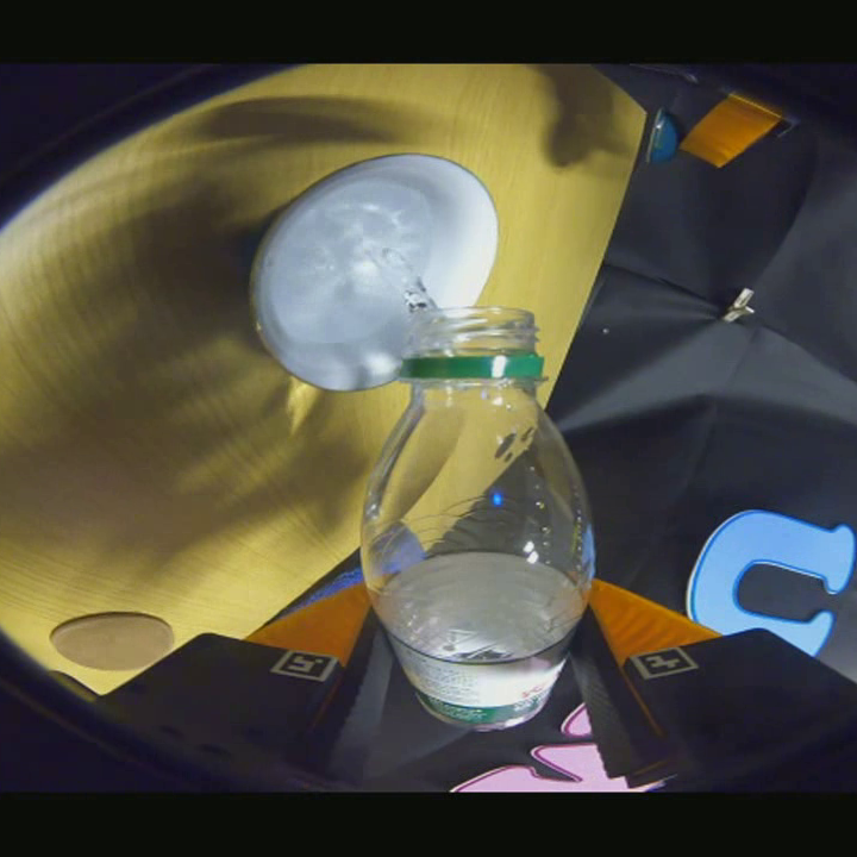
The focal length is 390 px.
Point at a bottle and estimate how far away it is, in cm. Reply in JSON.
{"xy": [474, 521], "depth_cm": 8.7}
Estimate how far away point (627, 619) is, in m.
0.100
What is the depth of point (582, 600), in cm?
10.1
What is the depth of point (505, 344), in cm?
8.4
